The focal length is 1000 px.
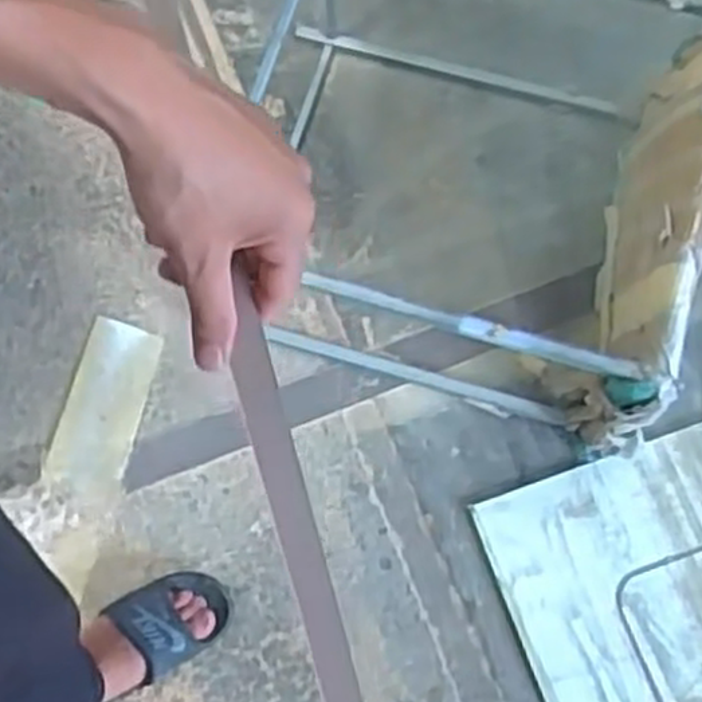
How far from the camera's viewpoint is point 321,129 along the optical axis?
1.550 metres

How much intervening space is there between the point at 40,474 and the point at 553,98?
3.129 ft

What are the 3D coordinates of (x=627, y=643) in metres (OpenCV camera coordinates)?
(0.361, 0.383, 1.330)

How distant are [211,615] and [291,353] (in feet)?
1.230

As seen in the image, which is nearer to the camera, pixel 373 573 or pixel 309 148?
pixel 373 573

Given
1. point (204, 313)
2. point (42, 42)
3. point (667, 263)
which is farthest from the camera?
point (667, 263)

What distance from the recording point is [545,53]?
1624mm

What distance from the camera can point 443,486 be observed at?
1.385m

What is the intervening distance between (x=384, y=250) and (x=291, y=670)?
61.0cm

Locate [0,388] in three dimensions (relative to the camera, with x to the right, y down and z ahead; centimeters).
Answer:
(-50.7, 5.4, 143.2)

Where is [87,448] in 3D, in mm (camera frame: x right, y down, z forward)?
(-370, 138, 1398)

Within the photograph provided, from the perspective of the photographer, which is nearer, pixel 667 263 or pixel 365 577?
pixel 667 263

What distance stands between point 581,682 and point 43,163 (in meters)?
1.096

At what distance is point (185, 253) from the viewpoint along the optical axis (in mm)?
462

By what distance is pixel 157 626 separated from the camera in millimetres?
1287

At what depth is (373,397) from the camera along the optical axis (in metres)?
1.421

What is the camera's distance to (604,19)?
5.160 feet

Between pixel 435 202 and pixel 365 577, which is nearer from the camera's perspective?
pixel 365 577

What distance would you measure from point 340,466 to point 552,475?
0.291m

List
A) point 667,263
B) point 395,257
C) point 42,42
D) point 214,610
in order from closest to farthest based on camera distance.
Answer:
1. point 42,42
2. point 667,263
3. point 214,610
4. point 395,257

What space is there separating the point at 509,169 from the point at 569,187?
0.314 feet

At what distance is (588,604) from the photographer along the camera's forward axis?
1.336 meters

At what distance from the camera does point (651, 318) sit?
115.6 cm
